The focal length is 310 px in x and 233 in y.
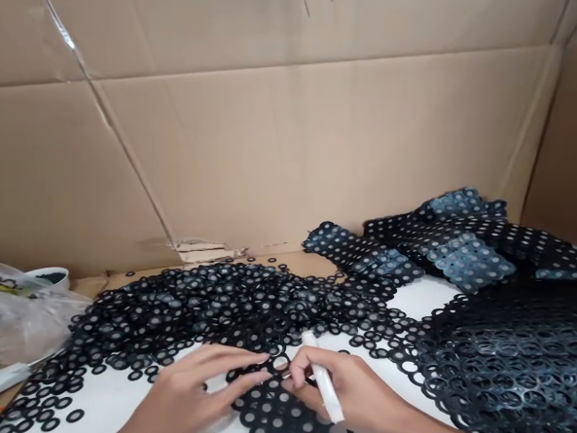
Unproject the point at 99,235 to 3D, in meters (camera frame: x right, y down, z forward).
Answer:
(-0.385, 0.055, 0.652)

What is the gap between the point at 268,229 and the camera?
2.228 feet

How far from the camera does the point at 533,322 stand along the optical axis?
1.204 ft

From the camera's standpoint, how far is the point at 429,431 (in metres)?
0.23

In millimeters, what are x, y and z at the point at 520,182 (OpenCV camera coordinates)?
(502, -96, 681)

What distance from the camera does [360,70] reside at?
544 mm

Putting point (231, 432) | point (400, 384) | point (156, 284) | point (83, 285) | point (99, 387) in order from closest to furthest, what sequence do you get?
point (231, 432)
point (400, 384)
point (99, 387)
point (156, 284)
point (83, 285)

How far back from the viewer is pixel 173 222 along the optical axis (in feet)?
2.12

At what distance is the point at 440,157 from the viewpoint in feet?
2.11

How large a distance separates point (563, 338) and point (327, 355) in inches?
11.42

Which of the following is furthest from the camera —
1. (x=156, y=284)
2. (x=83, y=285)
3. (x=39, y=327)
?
(x=83, y=285)

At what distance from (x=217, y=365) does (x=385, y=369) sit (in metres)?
0.22

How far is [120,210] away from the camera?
624mm

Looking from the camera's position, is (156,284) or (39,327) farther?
(156,284)

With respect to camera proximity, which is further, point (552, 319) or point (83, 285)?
point (83, 285)

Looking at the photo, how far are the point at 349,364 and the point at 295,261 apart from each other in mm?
393

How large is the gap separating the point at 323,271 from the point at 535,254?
0.36 m

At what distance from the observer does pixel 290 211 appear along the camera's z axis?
0.66m

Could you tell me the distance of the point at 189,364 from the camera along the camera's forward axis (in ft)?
0.93

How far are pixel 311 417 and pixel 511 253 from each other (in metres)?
0.45

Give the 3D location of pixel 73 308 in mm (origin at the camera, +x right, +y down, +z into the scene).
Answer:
(-372, 212, 525)

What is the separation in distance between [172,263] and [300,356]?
0.47m
